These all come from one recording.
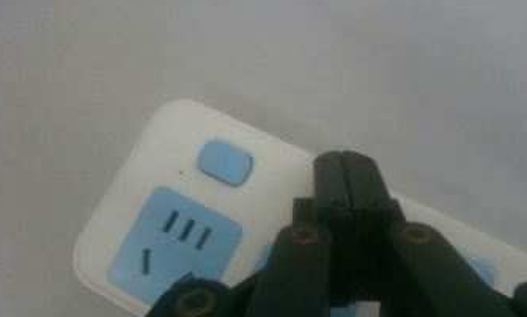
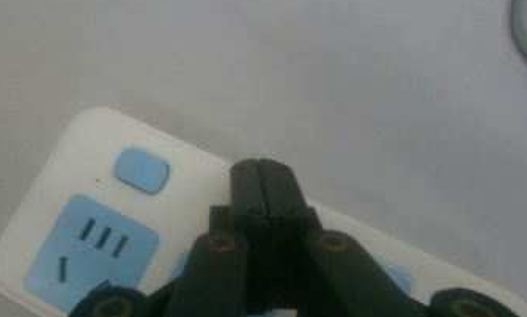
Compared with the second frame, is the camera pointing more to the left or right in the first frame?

left

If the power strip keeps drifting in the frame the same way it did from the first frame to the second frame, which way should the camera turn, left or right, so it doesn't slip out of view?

left

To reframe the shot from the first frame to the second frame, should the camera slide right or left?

right

